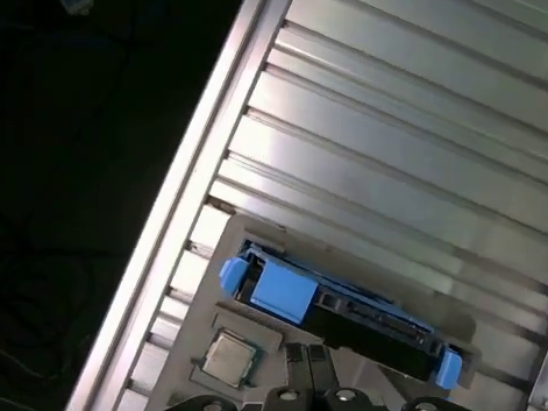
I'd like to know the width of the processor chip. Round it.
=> 3 centimetres.
